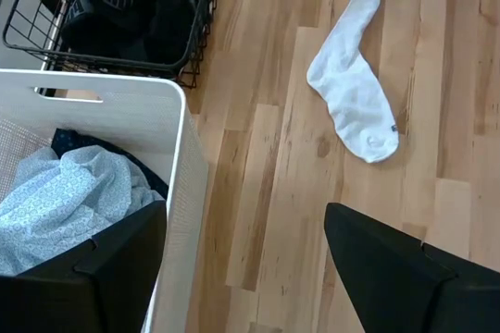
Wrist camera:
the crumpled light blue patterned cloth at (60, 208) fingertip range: 23.5 centimeters
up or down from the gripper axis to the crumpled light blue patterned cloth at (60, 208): down
